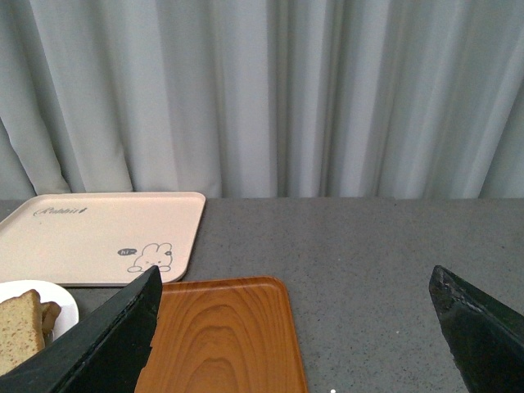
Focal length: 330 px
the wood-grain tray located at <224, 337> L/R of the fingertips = left
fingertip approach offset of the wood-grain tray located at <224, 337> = 190mm
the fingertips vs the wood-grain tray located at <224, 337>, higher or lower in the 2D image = higher
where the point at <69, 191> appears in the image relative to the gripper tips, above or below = above
